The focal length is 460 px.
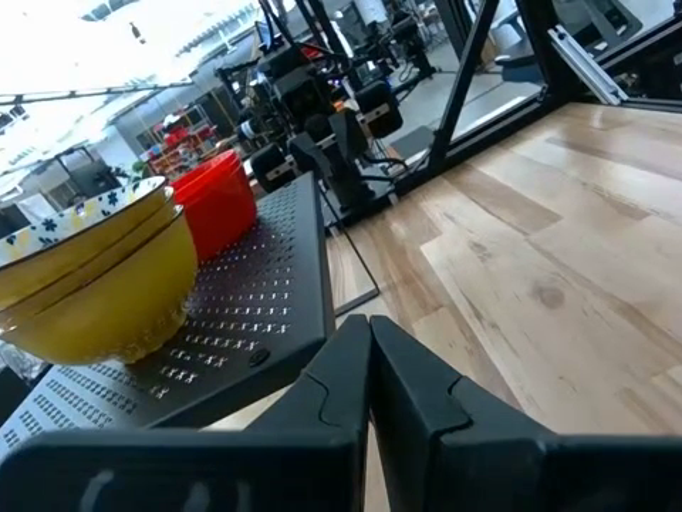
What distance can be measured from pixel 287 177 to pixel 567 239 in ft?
1.093

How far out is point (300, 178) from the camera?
484 mm

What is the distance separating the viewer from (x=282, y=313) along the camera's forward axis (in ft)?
0.709

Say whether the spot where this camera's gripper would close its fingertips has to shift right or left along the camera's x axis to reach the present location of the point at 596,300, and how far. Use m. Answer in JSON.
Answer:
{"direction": "right", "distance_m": 0.179}

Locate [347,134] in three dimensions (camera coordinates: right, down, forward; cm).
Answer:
(0.8, -14.9, 56.6)

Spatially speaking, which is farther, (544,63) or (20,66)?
(20,66)

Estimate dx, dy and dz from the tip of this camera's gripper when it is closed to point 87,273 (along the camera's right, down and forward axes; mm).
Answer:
(-135, -11, 117)

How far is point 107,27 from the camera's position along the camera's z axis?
4.409 metres

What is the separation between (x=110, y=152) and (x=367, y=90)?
4840 mm

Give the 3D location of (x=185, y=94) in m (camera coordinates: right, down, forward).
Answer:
(-1.578, -1.636, 4.640)

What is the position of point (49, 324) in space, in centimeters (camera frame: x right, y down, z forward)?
(-14.4, 3.4, 22.3)

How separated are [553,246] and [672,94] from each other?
2.008 feet

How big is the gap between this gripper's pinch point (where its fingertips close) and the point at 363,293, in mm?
433

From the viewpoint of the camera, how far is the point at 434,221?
0.611 meters

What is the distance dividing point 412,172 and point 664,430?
584 mm

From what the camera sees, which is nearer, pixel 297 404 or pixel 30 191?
pixel 297 404

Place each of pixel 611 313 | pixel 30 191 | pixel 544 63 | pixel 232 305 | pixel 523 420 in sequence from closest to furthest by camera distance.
pixel 523 420 → pixel 232 305 → pixel 611 313 → pixel 544 63 → pixel 30 191

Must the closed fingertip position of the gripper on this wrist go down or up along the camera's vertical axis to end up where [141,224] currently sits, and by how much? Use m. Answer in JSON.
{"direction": "up", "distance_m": 0.037}

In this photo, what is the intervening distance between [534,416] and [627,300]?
0.370 ft

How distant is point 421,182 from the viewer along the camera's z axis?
2.541ft

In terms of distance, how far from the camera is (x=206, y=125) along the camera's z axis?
4689mm

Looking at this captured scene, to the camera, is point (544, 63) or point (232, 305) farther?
point (544, 63)

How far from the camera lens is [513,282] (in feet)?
1.329

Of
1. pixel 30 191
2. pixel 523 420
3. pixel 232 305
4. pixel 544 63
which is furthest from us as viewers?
pixel 30 191

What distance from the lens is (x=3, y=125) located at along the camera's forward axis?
14.693 ft

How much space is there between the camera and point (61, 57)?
4428 mm

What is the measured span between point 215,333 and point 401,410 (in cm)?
17.8
